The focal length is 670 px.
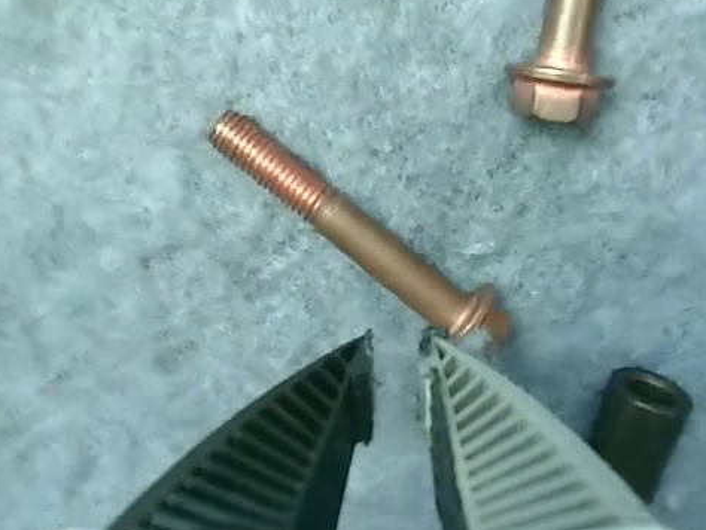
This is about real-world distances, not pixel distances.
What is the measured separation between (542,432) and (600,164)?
2.65 inches

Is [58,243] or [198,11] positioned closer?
[198,11]

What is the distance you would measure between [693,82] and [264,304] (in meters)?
0.104

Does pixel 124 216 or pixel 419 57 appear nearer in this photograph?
pixel 419 57

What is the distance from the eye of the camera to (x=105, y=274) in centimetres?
16.4

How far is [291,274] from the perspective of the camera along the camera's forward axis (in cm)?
15.7

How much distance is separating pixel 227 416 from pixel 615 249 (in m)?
0.102

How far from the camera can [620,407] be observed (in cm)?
14.3

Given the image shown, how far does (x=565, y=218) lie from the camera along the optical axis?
14.3cm

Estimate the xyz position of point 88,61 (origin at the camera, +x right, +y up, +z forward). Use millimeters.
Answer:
(-56, 43, 147)

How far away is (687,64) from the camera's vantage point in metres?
0.128

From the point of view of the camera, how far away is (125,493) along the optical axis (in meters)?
0.186

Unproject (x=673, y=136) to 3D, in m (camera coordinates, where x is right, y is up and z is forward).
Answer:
(0.066, 0.026, 0.134)

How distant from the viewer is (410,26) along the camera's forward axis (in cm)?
13.4

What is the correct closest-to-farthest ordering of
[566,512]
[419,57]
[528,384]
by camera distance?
[566,512], [419,57], [528,384]

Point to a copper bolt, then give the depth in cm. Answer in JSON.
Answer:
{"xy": [353, 230], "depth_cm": 14.1}

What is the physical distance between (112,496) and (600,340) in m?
0.134

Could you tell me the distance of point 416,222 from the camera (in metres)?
0.148
